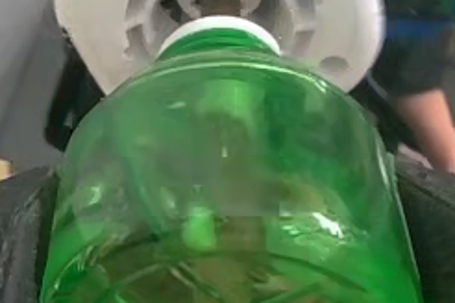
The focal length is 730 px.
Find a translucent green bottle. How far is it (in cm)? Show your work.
Position in the image: (232, 285)
Endpoints: (46, 268), (392, 188)
Apparent span = sqrt((392 - 46)^2 + (268 - 188)^2) = 355 px
Real span ≈ 4.1 cm
Distance from the camera = focal length * real span / apparent span = 730 * 4.1 / 355 = 8.4 cm
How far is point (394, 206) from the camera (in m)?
0.085
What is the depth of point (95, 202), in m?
0.083
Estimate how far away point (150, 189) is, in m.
0.081
